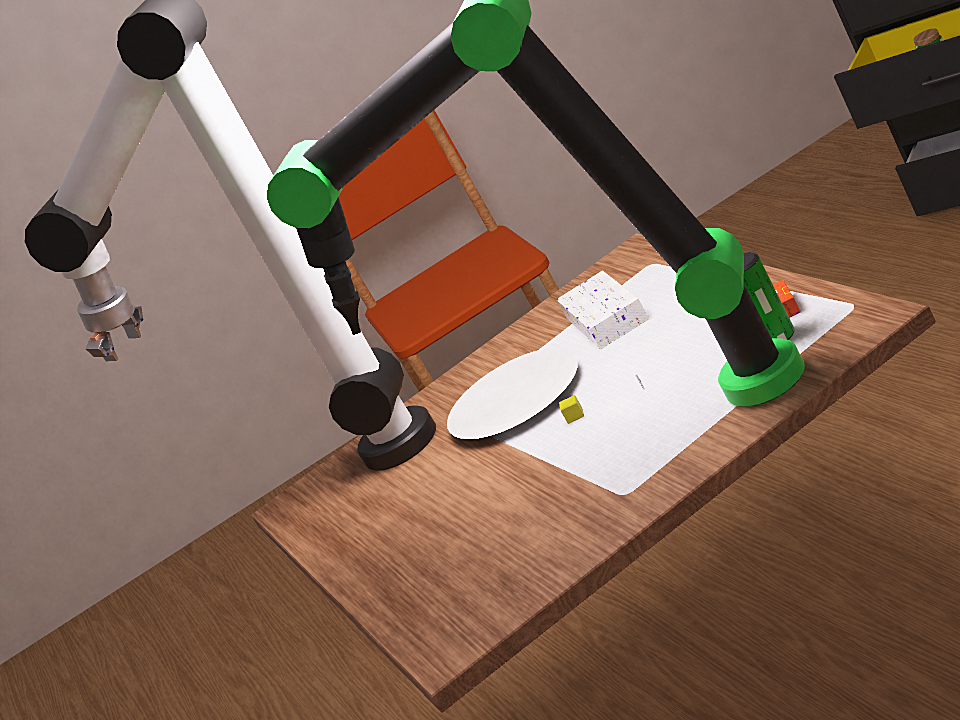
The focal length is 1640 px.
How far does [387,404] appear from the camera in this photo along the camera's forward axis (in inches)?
100.90

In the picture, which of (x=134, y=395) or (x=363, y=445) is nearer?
(x=363, y=445)

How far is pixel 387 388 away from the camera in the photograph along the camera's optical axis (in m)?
2.572

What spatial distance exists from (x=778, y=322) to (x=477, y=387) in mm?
572

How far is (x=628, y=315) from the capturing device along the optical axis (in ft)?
8.490

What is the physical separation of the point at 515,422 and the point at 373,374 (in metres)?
0.246

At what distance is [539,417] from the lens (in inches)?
98.47

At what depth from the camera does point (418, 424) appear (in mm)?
2613

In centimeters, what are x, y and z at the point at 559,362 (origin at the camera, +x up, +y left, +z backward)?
(-0.4, -12.6, -260.0)

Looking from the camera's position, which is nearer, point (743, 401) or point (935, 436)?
point (743, 401)

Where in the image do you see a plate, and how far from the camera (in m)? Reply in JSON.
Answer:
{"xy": [512, 393], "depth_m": 2.611}

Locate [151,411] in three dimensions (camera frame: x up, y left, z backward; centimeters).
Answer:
(-14.6, 93.4, -465.0)

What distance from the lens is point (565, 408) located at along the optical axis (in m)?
2.422

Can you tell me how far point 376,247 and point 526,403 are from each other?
220.7 cm

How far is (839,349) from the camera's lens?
2.222m

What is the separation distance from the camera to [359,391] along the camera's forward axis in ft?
8.393

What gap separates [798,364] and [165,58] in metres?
0.986

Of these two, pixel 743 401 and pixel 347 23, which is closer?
pixel 743 401
